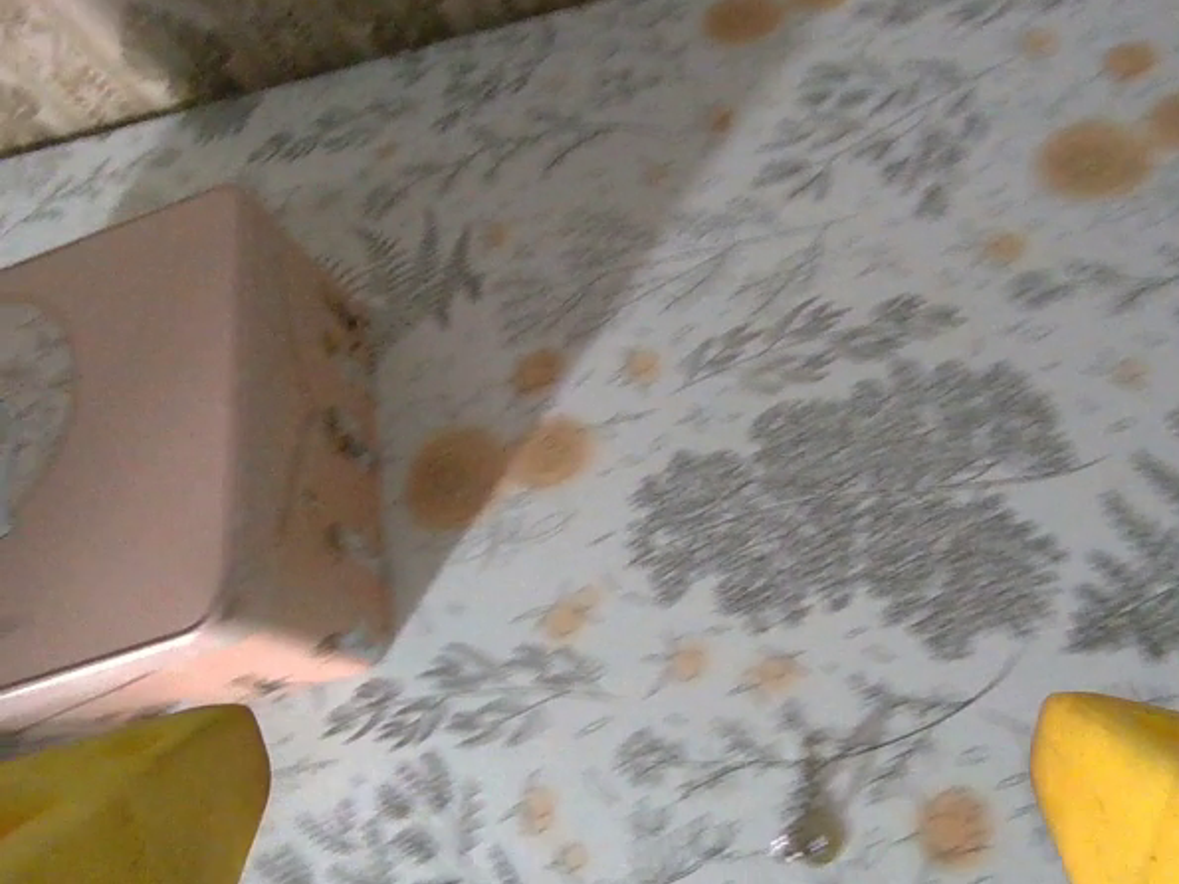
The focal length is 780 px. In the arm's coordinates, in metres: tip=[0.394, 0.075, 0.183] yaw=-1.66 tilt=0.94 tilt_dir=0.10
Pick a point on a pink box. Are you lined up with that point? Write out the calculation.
Pink box: at (191, 544)
Going straight down, the gripper lands at: (782, 798)
Gap right in the image ≈ -0.157 m
Gap up in the image ≈ 0.069 m
Image right, in the arm's axes = (cos(yaw), sin(yaw)) = (cos(-1.66), sin(-1.66)) = (-0.089, -0.996)
Image up, in the arm's axes = (-sin(yaw), cos(yaw)) = (0.996, -0.089)
Move = gap right × image right + gap up × image up = -0.157 × (-0.089, -0.996) + 0.069 × (0.996, -0.089) = (0.083, 0.150) m
New position = tip + move = (0.394, 0.075) + (0.083, 0.150) = (0.477, 0.225) m
Length of the move = √(0.083² + 0.150²) = 0.171 m
Lined up (within 0.02 m)? 0.171 ≥ 0.02, so no
